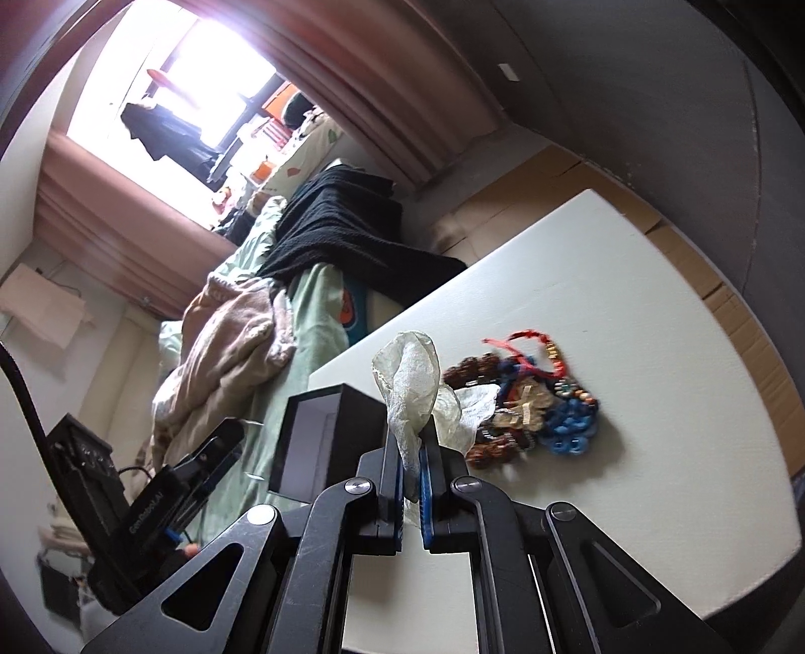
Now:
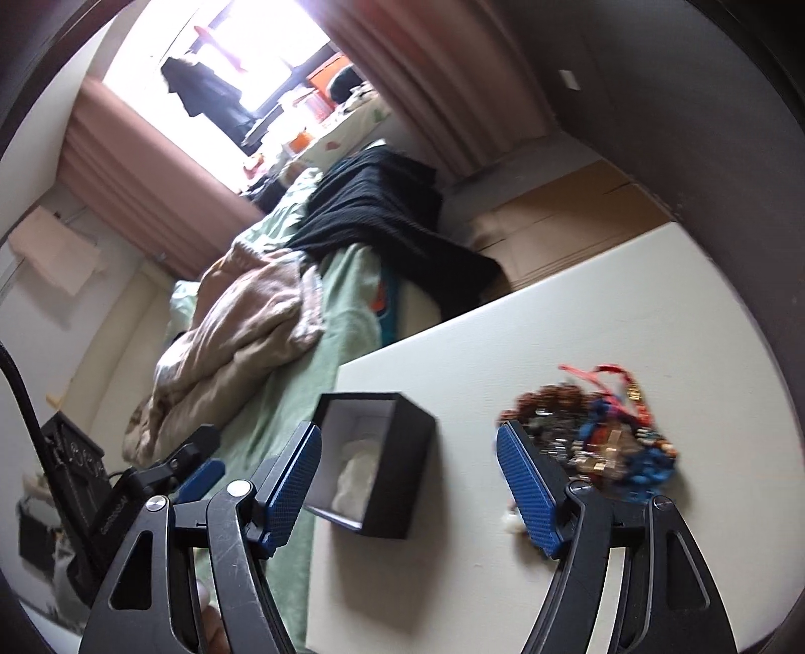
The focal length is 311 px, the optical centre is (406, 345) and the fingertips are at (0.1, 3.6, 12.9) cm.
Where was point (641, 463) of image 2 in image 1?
[563, 414]
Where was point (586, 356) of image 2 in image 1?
[508, 327]
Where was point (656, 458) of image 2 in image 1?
[576, 407]
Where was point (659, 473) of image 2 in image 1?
[580, 421]
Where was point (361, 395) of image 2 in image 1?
[318, 392]
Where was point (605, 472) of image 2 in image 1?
[523, 425]
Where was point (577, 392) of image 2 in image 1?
[492, 358]
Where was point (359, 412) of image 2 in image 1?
[324, 410]
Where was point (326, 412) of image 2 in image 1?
[296, 414]
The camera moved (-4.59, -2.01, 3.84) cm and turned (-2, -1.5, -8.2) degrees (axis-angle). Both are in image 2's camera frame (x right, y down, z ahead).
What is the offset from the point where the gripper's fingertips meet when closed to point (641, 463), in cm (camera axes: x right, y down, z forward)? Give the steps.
Match in image 1: (563, 414)
Lens distortion: too large to triangulate
Depth ≈ 13.7 cm
Right of the camera ≈ 14.1 cm
Down from the camera ≈ 7.1 cm
From the fingertips = (right, down, depth) - fingertips = (14.1, 7.1, 13.7) - (0.1, 3.6, 12.9) = (14.0, 3.5, 0.8) cm
Between the fingers? no
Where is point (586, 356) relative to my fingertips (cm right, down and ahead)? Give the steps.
Match in image 1: (508, 327)
Lens distortion: too large to triangulate
Depth ≈ 21.2 cm
Right of the camera ≈ 13.9 cm
Down from the camera ≈ 0.8 cm
From the fingertips = (right, down, depth) - fingertips = (13.9, 0.8, 21.2) - (0.1, 3.6, 12.9) = (13.8, -2.8, 8.3) cm
Between the fingers? no
